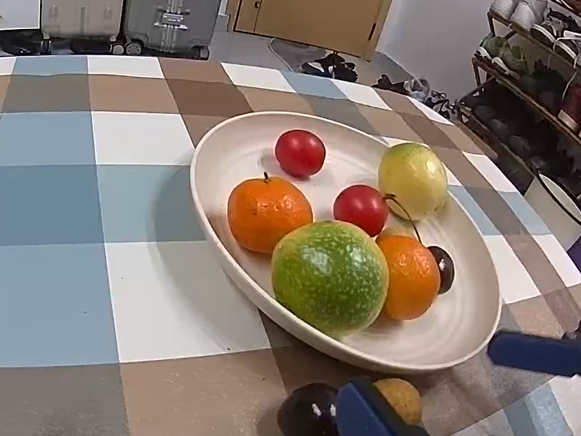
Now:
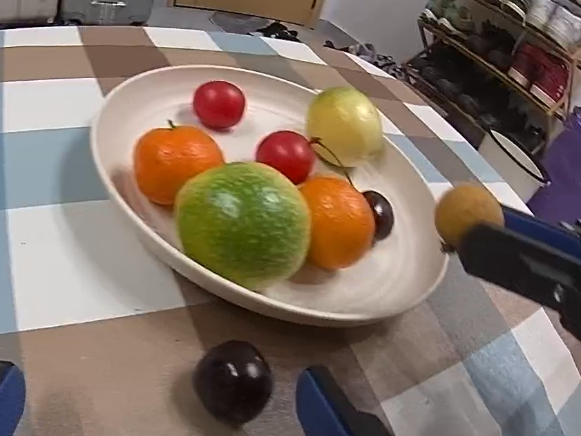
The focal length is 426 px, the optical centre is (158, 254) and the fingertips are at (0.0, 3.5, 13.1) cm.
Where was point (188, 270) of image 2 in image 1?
[277, 314]
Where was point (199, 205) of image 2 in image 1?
[296, 261]
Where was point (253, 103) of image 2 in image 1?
[330, 152]
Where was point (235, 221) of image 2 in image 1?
[329, 278]
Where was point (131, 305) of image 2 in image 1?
[222, 343]
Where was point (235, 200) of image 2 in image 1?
[329, 259]
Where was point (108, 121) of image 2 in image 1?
[202, 164]
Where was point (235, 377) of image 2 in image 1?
[317, 417]
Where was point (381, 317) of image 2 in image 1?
[442, 368]
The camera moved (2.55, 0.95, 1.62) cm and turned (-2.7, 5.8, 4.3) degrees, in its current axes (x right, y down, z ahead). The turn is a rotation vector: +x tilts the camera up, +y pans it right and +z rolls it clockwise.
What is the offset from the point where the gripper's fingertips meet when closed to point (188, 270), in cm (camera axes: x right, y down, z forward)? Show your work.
In image 1: (277, 314)
Lens distortion: too large to triangulate
Estimated depth: about 17.2 cm
Right of the camera = (x - centre x) * depth / focal length = (188 - 158) * 17.2 / 426 = 1.2 cm
Down from the camera = (y - centre y) * depth / focal length = (270 - 254) * 17.2 / 426 = 0.6 cm
From the fingertips = (right, down, depth) - fingertips = (1.2, 0.6, 17.2) - (0.0, 3.5, 13.1) = (1.2, -2.9, 4.1) cm
Would the fingertips close on that exact spot? no
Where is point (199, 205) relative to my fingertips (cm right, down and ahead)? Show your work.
In image 1: (296, 261)
Lens distortion: too large to triangulate
Estimated depth: about 16.9 cm
Right of the camera = (x - centre x) * depth / focal length = (199 - 158) * 16.9 / 426 = 1.6 cm
Down from the camera = (y - centre y) * depth / focal length = (205 - 254) * 16.9 / 426 = -1.9 cm
From the fingertips = (right, down, depth) - fingertips = (1.6, -1.9, 16.9) - (0.0, 3.5, 13.1) = (1.6, -5.4, 3.8) cm
Would the fingertips close on that exact spot? no
